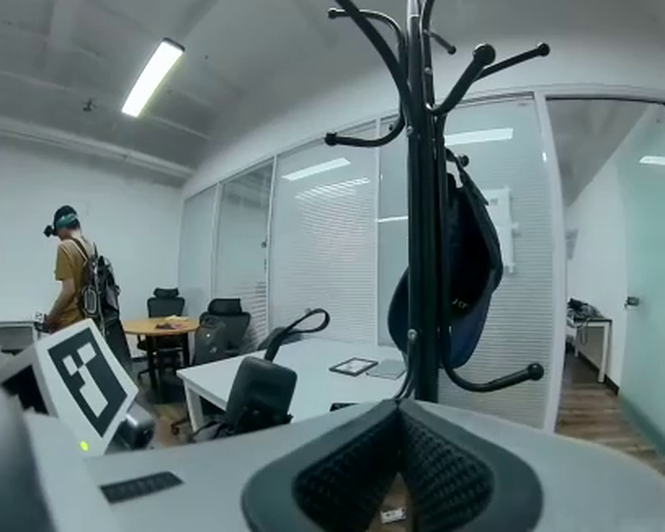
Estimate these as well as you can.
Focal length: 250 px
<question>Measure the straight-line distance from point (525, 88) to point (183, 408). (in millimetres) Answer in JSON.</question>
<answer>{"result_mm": 3639}</answer>
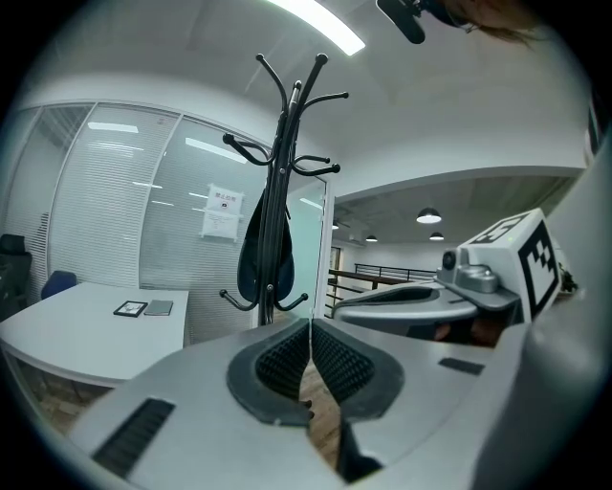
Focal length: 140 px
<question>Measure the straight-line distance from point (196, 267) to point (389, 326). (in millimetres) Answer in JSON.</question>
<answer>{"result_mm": 1458}</answer>
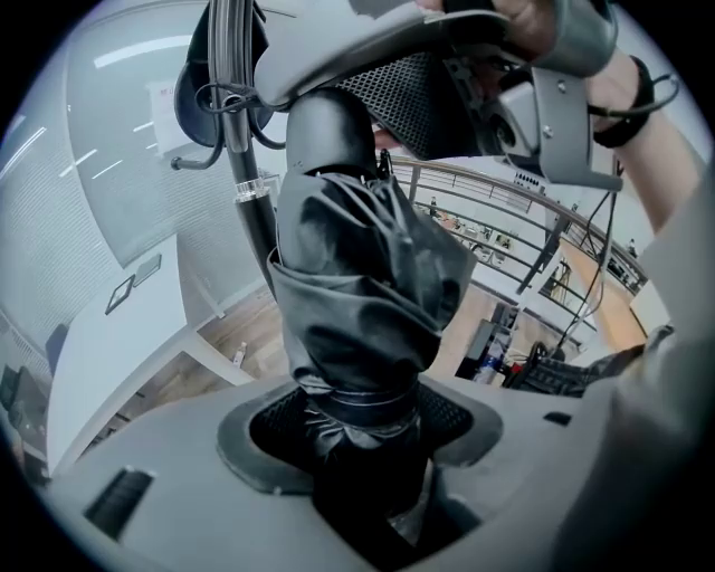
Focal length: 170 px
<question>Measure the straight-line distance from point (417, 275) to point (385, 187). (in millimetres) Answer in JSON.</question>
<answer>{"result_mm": 41}</answer>
